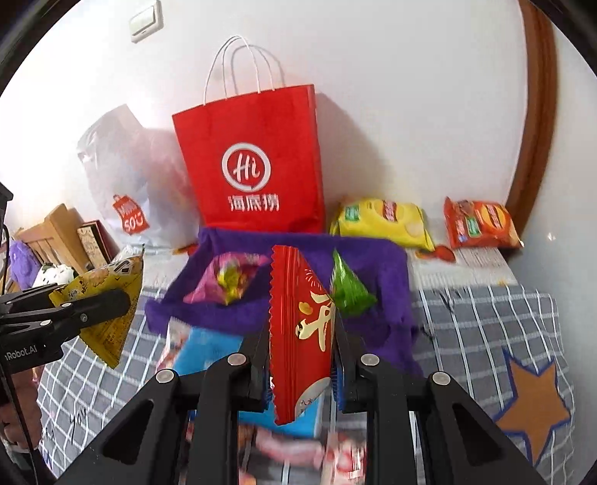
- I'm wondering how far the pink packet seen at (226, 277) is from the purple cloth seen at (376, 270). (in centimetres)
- I get 21.5 centimetres.
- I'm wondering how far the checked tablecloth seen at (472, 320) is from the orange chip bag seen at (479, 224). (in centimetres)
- I get 22.1 centimetres.
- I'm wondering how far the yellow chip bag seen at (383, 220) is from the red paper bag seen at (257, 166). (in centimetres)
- I get 23.5 centimetres.
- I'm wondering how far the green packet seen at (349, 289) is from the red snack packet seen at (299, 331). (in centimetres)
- I get 21.7 centimetres.
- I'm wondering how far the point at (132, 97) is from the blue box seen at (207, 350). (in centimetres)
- I get 54.1 centimetres.
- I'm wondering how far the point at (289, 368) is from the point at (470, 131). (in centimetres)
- I get 50.4 centimetres.
